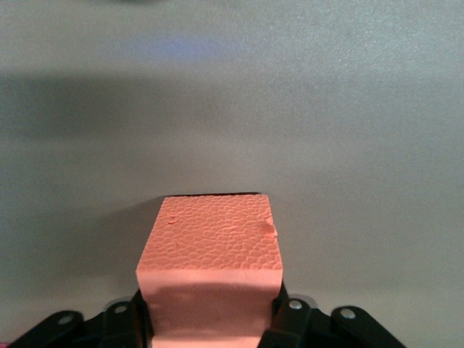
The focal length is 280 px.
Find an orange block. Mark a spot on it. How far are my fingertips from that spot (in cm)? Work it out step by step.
Where the fingertips would meet: pixel (215, 277), depth ≈ 16.4 cm
Orange block: pixel (210, 267), depth ≈ 11.0 cm
Forward = object depth - fingertip depth = 11.0 - 16.4 = -5.4 cm
Right of the fingertips ≈ 0.2 cm
Down from the fingertips ≈ -2.3 cm
Distance = sqrt(forward^2 + right^2 + down^2) = sqrt((-5.4)^2 + 0.2^2 + (-2.3)^2) = 5.9 cm
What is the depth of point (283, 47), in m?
0.142
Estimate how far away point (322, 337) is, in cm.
10.1
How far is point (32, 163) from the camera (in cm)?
15.6
